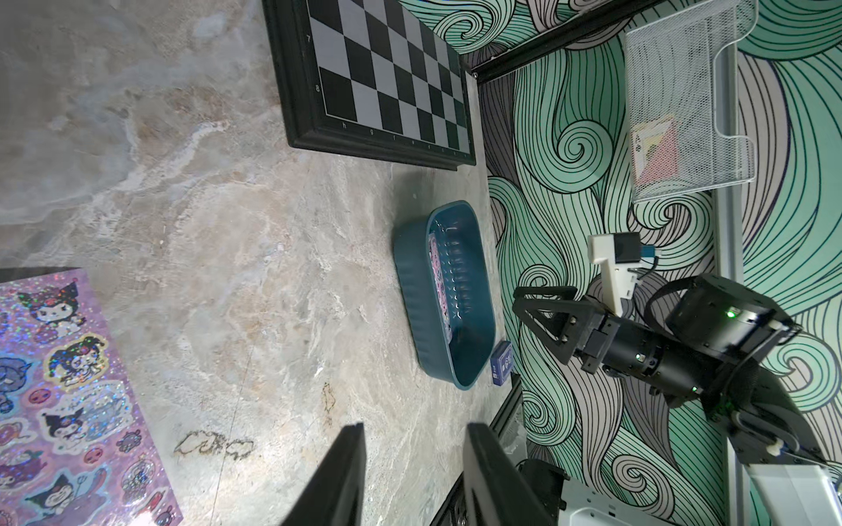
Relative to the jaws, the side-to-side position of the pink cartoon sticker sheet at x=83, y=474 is 19.2 cm left.
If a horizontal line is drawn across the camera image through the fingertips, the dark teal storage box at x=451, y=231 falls above it.
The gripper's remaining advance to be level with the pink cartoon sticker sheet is 3.9 cm.
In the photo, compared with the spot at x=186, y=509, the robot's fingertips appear higher.
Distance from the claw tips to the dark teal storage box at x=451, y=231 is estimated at 42.1 cm.
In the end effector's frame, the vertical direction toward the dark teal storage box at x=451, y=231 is down.
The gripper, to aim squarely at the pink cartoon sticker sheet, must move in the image down.
